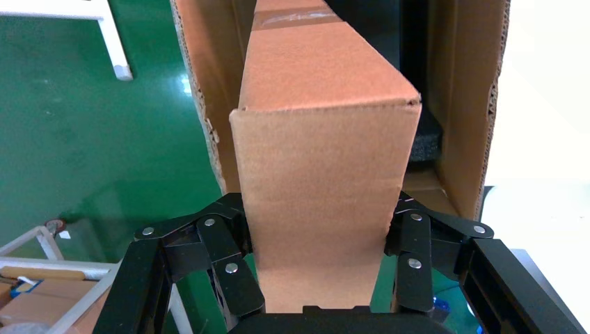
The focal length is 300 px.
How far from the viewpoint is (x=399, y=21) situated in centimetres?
46.1

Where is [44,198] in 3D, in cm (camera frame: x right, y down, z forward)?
(-122.1, 13.6, 145.4)

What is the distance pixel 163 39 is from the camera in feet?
3.147

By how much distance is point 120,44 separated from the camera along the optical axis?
38.88 inches

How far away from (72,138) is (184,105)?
553 millimetres

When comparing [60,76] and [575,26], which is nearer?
[575,26]

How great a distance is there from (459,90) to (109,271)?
1.204m

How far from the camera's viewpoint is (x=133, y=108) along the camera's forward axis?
1.108 meters

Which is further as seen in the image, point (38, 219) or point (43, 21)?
point (38, 219)

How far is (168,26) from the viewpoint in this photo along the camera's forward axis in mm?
937

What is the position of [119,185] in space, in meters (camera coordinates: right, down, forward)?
(-0.775, 0.065, 1.322)

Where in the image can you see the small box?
(321, 160)

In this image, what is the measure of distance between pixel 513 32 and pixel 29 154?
1.728 m

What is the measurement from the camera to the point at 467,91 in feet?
1.085

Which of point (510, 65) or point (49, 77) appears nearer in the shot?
point (510, 65)

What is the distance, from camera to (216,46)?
340 mm

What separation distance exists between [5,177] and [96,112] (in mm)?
713

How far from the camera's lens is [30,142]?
1.282 meters
